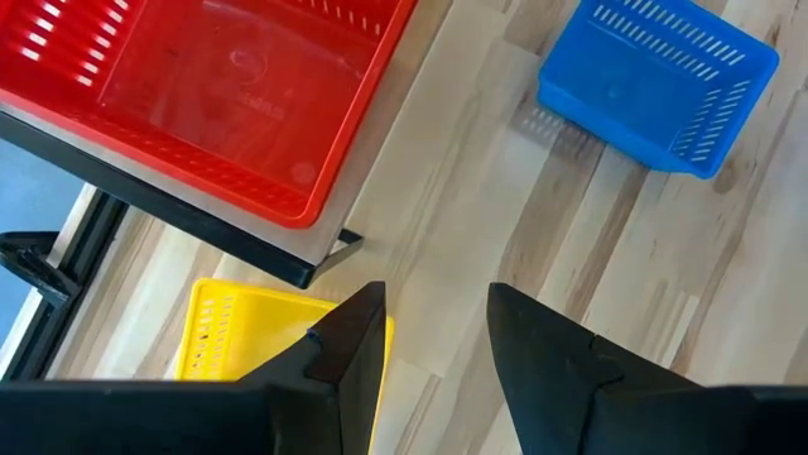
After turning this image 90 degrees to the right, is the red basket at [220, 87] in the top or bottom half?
Top.

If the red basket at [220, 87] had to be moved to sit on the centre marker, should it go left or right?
Right.

